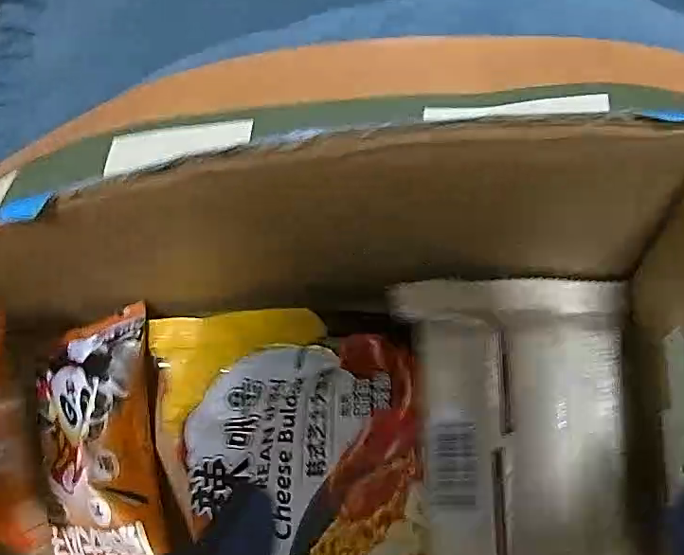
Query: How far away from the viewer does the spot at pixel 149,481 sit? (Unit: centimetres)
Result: 20.3 cm
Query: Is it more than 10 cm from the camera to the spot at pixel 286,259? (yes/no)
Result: yes
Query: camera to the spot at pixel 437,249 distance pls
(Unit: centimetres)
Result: 17.0 cm
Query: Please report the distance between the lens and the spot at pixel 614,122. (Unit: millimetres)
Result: 119 mm
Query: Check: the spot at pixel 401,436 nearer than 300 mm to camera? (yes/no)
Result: yes
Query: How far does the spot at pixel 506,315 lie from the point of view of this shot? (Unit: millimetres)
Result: 171 mm
